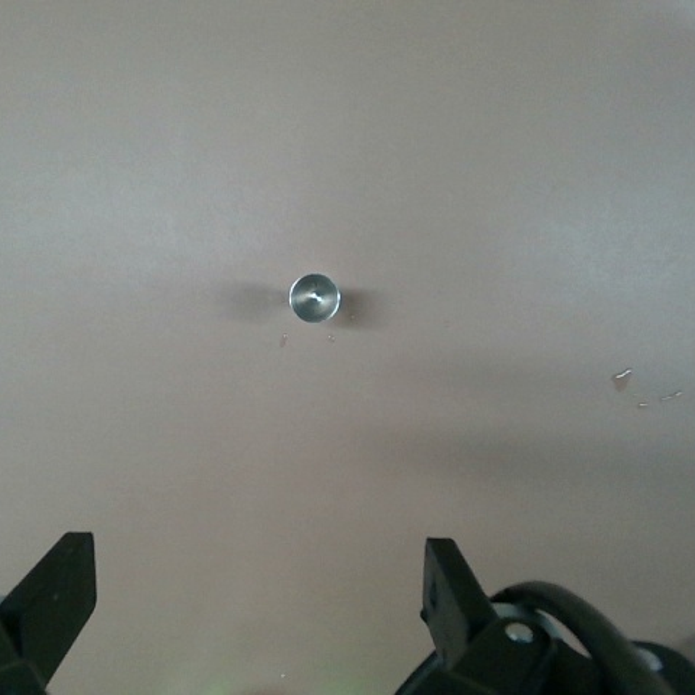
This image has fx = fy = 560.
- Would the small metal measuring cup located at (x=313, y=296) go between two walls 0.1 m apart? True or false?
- true
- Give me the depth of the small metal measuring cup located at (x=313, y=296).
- roughly 65.0 cm
